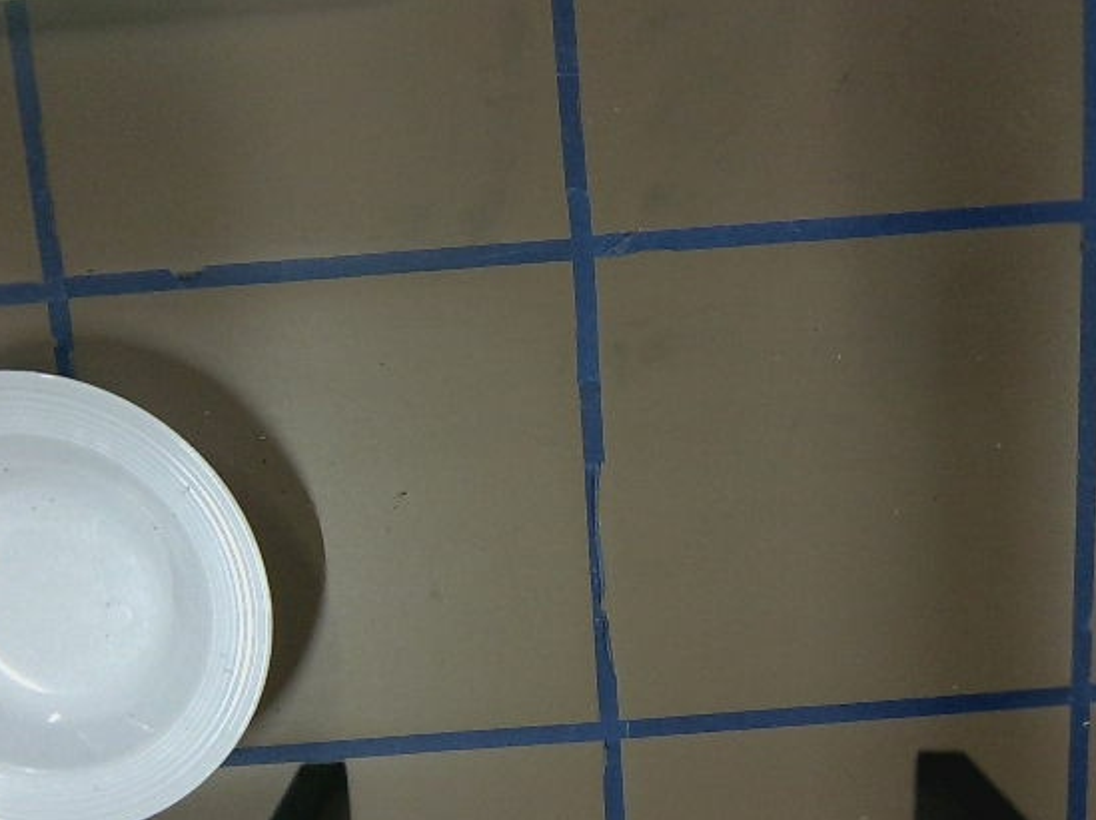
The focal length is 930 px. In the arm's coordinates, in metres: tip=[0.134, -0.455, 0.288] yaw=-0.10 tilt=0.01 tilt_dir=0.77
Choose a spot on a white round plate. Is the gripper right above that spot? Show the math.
White round plate: pixel (54, 603)
Spot straight below the gripper: (578, 501)
Gap right in the picture ≈ -0.255 m
Gap up in the picture ≈ -0.044 m
Picture right, in the arm's axes = (cos(yaw), sin(yaw)) = (cos(-0.10), sin(-0.10)) = (0.995, -0.100)
Picture up, in the arm's axes = (-sin(yaw), cos(yaw)) = (0.100, 0.995)
Move = gap right × picture right + gap up × picture up = -0.255 × (0.995, -0.100) + (-0.044) × (0.100, 0.995) = (-0.258, -0.018) m
Goal = tip + move = (0.134, -0.455) + (-0.258, -0.018) = (-0.124, -0.473) m
Length of the move = √((-0.258)² + (-0.018)²) = 0.259 m
Lined up (within 0.02 m)? 0.259 ≥ 0.02, so no
